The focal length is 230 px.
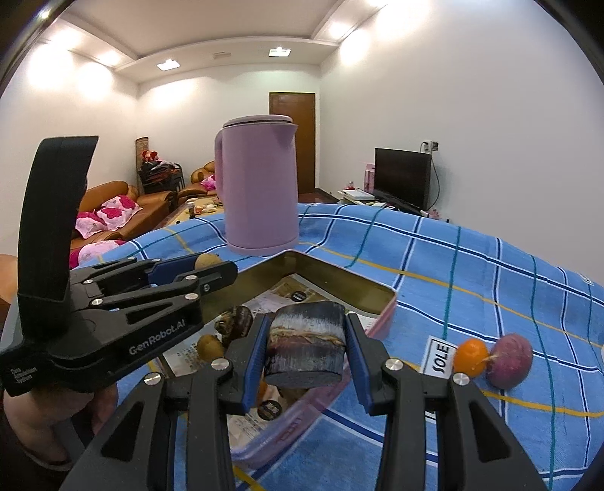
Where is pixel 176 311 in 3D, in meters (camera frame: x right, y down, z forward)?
(-0.059, 0.023, 0.093)

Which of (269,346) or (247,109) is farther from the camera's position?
(247,109)

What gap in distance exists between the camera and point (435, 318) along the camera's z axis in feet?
0.767

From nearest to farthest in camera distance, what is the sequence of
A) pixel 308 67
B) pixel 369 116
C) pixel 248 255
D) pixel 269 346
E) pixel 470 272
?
pixel 269 346 < pixel 470 272 < pixel 248 255 < pixel 369 116 < pixel 308 67

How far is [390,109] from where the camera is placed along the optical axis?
1844 millimetres

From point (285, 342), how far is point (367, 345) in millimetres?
34

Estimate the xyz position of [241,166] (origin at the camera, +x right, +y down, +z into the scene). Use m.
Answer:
(-0.097, -0.145, 0.328)

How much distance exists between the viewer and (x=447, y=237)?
13.04 inches

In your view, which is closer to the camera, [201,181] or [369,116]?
[369,116]

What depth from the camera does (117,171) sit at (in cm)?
266.2

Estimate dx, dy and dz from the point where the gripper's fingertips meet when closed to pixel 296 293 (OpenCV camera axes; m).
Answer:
(-0.011, 0.004, 0.153)

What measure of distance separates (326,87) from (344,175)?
1803mm

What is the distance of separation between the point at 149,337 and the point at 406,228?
38.5cm

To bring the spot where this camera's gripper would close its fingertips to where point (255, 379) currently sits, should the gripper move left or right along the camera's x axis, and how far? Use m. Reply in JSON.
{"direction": "left", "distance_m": 0.020}

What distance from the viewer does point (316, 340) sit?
9.2cm

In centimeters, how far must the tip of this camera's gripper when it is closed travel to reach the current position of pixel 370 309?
13.6

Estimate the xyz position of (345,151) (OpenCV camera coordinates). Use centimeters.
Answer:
(58.1, -153.8, 299.6)

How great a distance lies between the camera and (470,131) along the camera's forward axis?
1077mm

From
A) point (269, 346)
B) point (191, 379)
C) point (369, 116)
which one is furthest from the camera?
point (369, 116)

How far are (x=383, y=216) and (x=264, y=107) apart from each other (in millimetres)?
4242

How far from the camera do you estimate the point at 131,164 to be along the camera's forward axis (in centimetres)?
304.3

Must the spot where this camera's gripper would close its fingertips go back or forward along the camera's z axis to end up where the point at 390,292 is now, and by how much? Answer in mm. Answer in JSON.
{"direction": "forward", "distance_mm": 85}

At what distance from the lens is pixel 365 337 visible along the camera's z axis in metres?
0.094

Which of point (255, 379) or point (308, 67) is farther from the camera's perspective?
point (308, 67)

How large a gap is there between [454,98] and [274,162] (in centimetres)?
169.4

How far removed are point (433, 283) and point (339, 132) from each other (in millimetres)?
3432

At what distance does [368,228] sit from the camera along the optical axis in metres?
0.390
